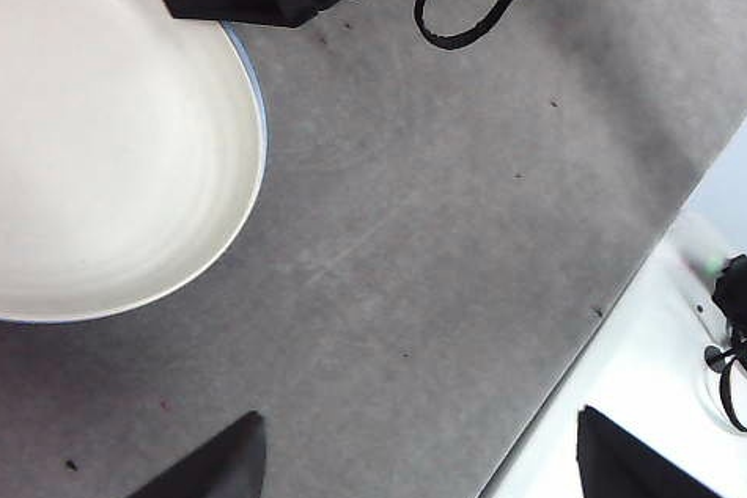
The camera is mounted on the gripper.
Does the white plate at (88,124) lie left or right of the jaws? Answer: left
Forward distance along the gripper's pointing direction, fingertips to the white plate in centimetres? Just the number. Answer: 21.4
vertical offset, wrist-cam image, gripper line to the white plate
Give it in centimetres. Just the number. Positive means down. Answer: -1.5
